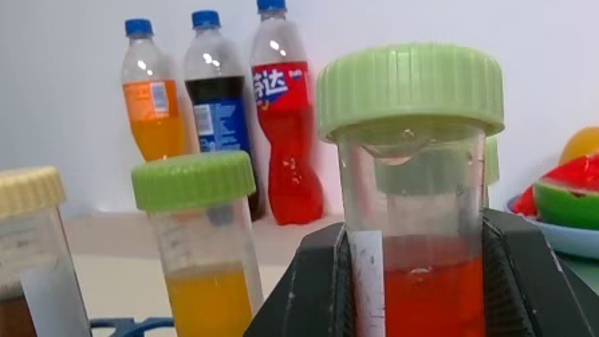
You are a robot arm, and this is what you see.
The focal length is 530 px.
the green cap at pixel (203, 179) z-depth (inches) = 5.8
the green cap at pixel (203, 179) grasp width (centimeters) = 1.5
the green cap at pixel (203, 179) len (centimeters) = 3.3
